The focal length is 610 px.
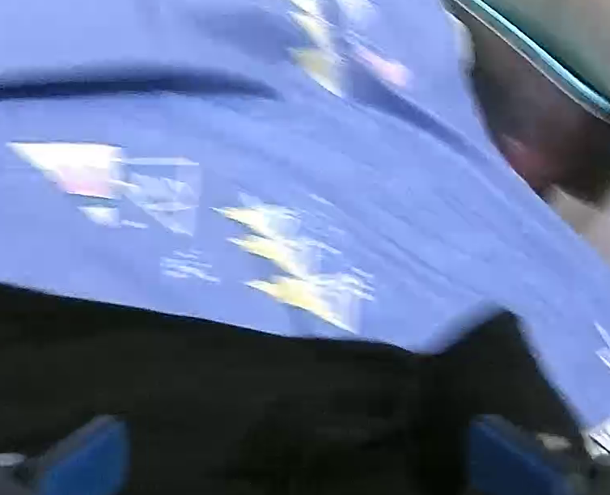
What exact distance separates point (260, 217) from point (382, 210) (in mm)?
122

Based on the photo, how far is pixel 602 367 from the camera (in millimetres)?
483

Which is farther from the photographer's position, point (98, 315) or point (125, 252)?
point (125, 252)

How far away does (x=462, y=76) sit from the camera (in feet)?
2.56

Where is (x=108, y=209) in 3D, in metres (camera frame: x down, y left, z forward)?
(-0.028, 0.137, 0.408)

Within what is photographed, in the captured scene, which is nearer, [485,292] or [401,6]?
[485,292]

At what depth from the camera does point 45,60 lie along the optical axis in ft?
1.53

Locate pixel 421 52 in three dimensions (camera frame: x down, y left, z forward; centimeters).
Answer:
(-25.5, -15.2, 75.1)

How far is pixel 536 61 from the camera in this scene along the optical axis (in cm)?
73.0

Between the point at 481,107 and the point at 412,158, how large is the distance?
0.26 meters

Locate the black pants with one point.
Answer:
(209,400)

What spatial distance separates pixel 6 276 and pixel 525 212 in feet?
1.68

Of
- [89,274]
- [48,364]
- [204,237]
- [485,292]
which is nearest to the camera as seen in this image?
[48,364]

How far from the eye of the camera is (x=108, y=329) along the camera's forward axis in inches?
11.91

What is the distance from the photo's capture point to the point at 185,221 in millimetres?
432

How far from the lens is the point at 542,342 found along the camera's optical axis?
47.2 cm

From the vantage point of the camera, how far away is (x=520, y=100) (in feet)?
2.53

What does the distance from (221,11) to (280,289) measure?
0.34 meters
